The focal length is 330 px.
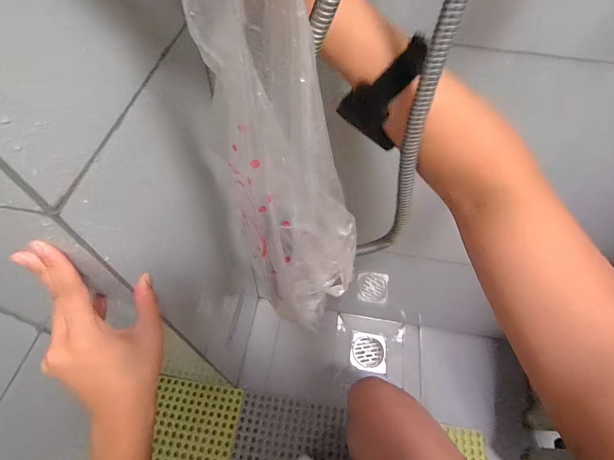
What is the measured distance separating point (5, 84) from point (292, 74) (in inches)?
5.52

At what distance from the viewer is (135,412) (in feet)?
0.878

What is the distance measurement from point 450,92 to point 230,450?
0.846 m

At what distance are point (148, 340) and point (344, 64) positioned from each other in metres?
0.276

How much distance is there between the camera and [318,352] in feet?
3.004

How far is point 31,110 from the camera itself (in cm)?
17.5

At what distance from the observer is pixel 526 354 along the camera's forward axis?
232 millimetres

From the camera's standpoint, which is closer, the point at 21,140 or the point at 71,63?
the point at 21,140

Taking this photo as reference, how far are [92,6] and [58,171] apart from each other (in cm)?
10.2

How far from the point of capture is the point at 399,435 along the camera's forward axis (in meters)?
0.564

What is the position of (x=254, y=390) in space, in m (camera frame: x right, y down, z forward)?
(-0.132, 0.407, 0.842)

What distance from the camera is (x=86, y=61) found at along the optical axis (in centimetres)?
20.4

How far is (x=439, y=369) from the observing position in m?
0.903

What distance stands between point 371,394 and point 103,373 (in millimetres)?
488

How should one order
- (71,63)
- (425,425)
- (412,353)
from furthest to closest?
(412,353) > (425,425) > (71,63)

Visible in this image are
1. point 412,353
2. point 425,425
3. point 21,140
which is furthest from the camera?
point 412,353

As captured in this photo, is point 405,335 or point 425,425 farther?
point 405,335

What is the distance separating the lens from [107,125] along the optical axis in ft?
0.760

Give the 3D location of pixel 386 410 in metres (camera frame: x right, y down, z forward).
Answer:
(0.142, 0.321, 0.592)

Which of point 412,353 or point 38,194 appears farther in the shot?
point 412,353

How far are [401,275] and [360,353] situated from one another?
0.856 feet

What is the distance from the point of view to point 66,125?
7.81 inches

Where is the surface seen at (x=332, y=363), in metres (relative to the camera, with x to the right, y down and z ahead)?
(0.069, 0.362, 0.904)
